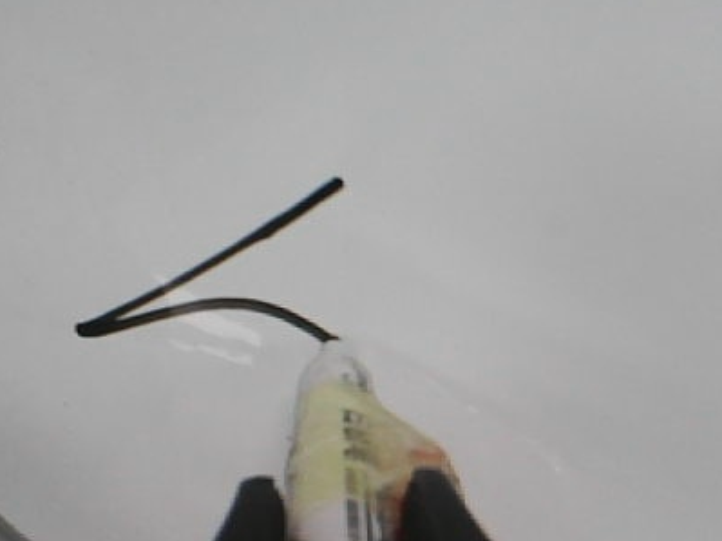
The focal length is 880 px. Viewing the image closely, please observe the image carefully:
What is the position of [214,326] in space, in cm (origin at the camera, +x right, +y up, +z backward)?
(-3.6, -1.4, -21.5)

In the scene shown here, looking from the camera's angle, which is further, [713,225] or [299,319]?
[299,319]

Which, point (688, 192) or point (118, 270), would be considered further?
point (118, 270)

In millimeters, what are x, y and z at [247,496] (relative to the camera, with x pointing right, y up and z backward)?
(-14, -27, -106)

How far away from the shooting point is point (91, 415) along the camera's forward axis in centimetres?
22.5

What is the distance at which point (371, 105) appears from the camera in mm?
209

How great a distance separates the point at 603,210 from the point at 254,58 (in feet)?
0.309

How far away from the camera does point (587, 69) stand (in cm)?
19.2

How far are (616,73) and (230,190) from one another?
9.3 cm

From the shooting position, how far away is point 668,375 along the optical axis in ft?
0.578

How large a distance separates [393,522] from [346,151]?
0.123 meters

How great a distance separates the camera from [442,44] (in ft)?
0.671

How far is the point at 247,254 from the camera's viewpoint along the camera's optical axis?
215 mm

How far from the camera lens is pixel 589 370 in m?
0.182

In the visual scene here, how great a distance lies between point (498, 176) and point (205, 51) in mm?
85

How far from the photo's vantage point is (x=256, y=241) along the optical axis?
21.4cm

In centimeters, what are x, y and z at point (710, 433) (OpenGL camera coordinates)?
(6.7, -3.2, -17.2)

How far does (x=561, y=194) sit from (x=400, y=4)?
6.0 centimetres

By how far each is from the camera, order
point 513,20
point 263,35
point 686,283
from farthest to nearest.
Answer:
1. point 263,35
2. point 513,20
3. point 686,283

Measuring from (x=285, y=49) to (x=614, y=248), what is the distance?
0.307 feet

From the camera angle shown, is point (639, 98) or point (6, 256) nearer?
point (639, 98)

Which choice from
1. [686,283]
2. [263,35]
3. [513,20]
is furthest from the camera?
[263,35]

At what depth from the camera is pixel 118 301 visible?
0.743 ft
